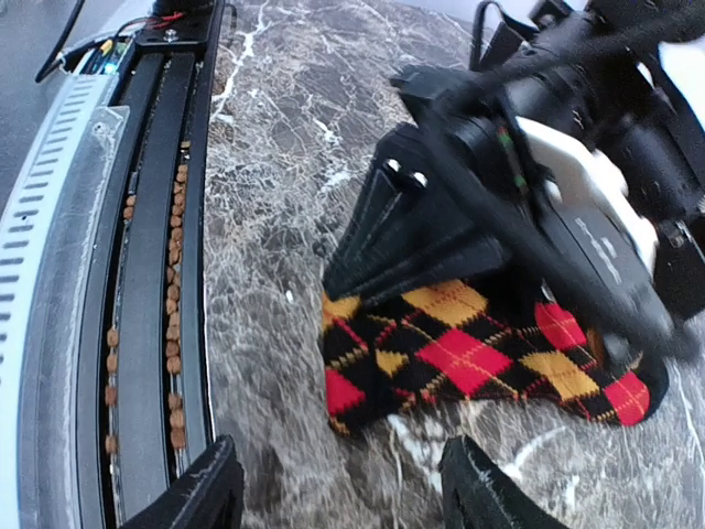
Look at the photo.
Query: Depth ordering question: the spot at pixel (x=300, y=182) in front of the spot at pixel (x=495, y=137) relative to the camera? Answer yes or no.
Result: No
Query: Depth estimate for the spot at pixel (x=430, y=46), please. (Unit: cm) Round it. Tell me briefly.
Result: The depth is 41 cm.
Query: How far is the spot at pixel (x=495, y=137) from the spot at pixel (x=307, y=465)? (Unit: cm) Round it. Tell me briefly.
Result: 15 cm or so.
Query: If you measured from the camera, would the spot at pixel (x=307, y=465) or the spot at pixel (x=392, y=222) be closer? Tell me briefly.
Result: Should be the spot at pixel (x=307, y=465).
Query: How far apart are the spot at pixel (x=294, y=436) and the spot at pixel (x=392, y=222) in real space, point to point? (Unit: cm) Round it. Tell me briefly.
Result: Around 10 cm, point to point.
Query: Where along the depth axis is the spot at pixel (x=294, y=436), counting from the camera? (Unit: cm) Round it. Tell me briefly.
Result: It's 14 cm away.
